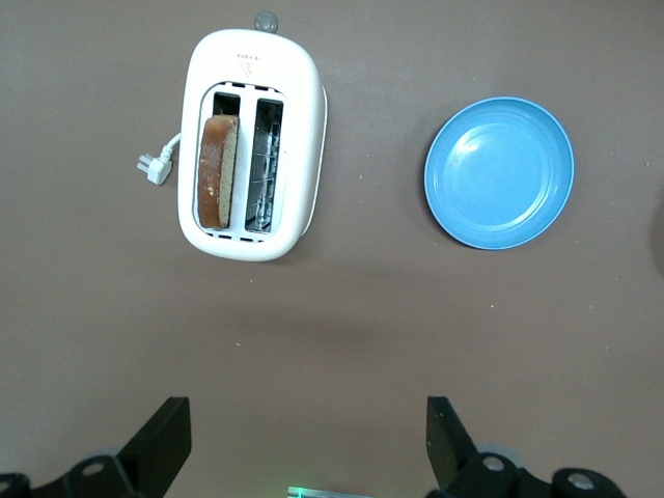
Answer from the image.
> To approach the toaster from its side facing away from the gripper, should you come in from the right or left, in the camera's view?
left
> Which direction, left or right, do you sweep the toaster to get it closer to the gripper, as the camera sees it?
right
